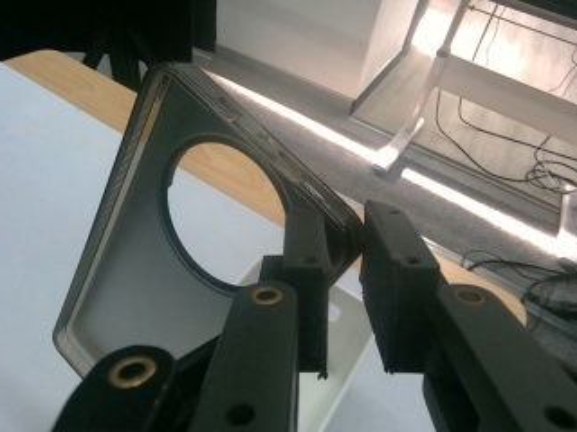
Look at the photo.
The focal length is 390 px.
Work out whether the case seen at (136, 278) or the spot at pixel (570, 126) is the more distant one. spot at pixel (570, 126)
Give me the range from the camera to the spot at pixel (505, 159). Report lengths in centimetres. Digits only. 175.8
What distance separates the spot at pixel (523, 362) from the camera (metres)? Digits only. 0.053
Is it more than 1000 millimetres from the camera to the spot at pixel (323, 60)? yes
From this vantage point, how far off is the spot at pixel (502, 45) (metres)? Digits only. 2.593
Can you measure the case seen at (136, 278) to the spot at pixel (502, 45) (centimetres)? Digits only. 310.7
